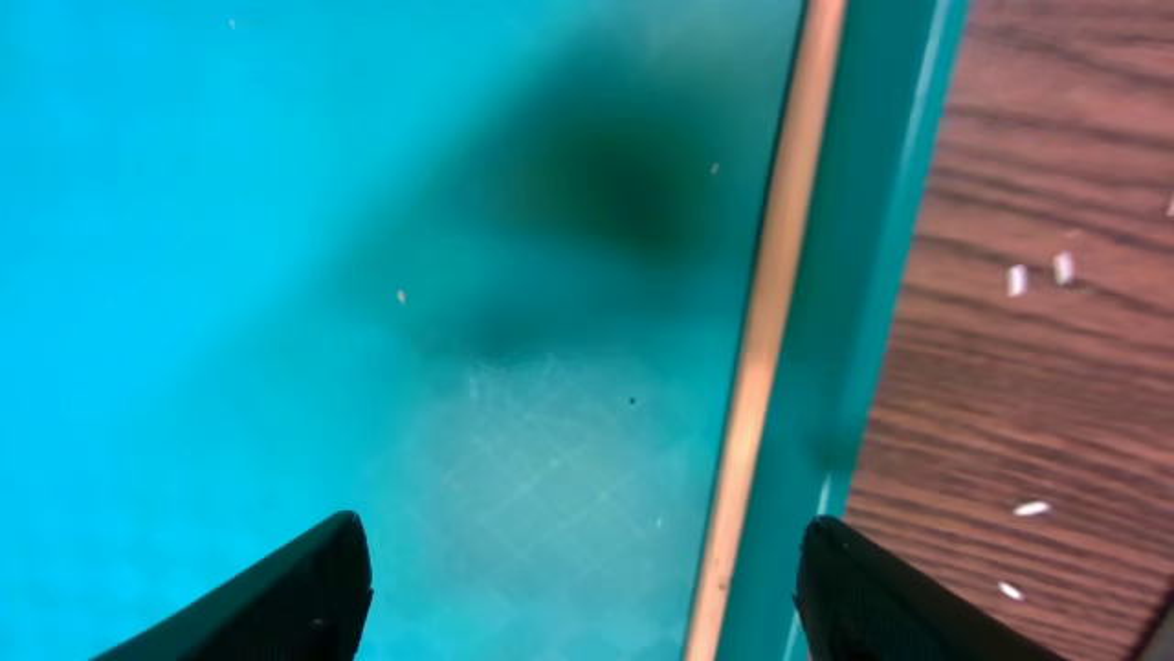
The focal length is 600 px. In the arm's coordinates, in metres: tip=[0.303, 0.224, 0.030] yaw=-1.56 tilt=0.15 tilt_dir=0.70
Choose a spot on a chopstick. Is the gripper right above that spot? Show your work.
Chopstick: at (749, 395)
Going straight down, the gripper lands at: (598, 434)
Error right in the picture: about 0.031 m
Error up in the picture: about 0.012 m
Picture right, in the arm's axes = (cos(yaw), sin(yaw)) = (cos(-1.56), sin(-1.56)) = (0.011, -1.000)
Picture up, in the arm's axes = (-sin(yaw), cos(yaw)) = (1.000, 0.011)
Move = error right * picture right + error up * picture up = 0.031 * (0.011, -1.000) + 0.012 * (1.000, 0.011) = (0.012, -0.031) m
Goal = tip + move = (0.303, 0.224) + (0.012, -0.031) = (0.315, 0.193) m
Length of the move = sqrt(0.012^2 + (-0.031)^2) = 0.033 m
Lined up (within 0.02 m)? 0.033 >= 0.02, so no
